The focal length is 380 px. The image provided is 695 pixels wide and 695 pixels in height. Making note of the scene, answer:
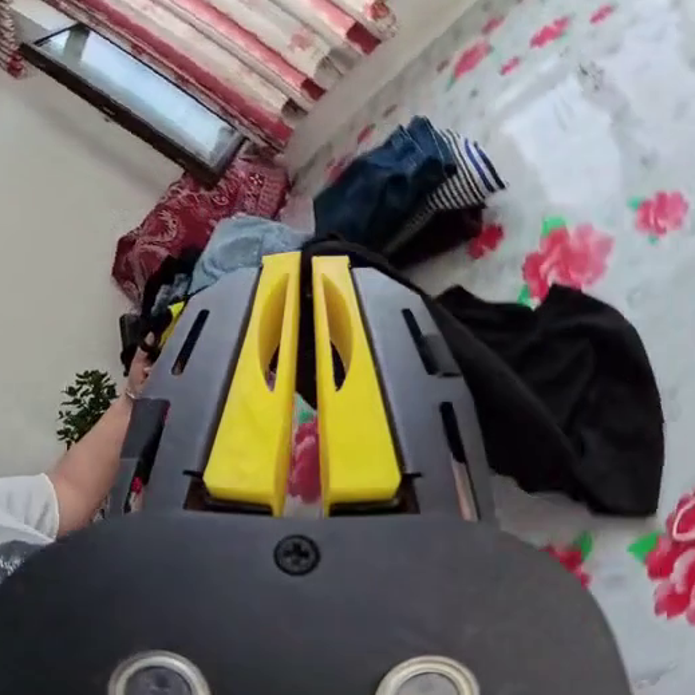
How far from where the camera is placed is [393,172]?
25.80 inches

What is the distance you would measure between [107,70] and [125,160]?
2.041 ft

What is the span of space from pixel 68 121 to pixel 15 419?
1920 millimetres

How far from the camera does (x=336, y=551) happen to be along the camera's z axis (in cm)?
5.2

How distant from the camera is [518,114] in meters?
0.748

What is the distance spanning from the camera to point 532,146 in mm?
673

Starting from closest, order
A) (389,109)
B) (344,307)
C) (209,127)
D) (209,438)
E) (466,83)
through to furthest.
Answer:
1. (209,438)
2. (344,307)
3. (466,83)
4. (389,109)
5. (209,127)

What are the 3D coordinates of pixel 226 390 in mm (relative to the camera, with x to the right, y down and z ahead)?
(-25, 9, 76)

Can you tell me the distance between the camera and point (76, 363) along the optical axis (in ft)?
5.552

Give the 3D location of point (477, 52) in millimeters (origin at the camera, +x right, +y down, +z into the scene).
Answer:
(521, -1015, 1052)

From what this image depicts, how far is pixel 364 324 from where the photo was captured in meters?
0.093

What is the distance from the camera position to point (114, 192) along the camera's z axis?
192.5 centimetres

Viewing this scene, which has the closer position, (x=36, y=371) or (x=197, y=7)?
(x=197, y=7)

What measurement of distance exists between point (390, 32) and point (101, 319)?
6.936ft

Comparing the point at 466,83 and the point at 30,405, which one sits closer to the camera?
the point at 466,83

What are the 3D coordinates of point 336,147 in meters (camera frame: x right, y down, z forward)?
(-0.032, -1.024, 1.765)

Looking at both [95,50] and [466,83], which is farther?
[95,50]

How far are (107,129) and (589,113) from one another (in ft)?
8.829

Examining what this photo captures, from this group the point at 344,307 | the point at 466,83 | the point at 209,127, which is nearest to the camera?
the point at 344,307

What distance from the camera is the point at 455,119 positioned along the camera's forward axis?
977 mm

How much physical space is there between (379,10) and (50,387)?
2464mm

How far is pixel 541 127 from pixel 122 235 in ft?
7.304

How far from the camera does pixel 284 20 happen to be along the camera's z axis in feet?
4.240
